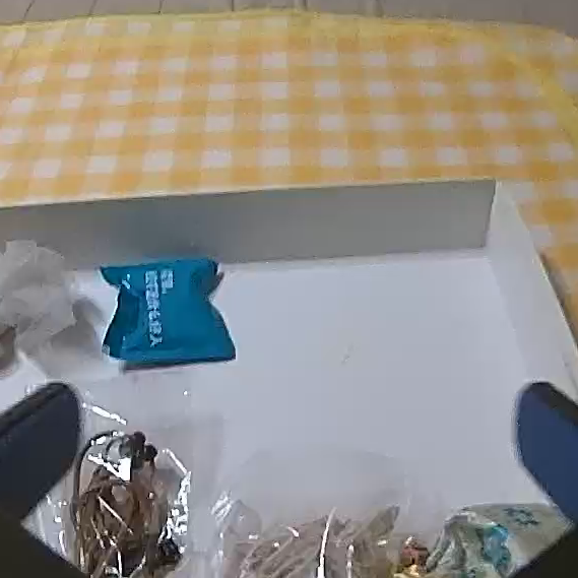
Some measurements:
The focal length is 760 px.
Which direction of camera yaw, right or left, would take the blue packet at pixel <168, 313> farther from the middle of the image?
right

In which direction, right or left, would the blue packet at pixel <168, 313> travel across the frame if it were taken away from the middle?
left

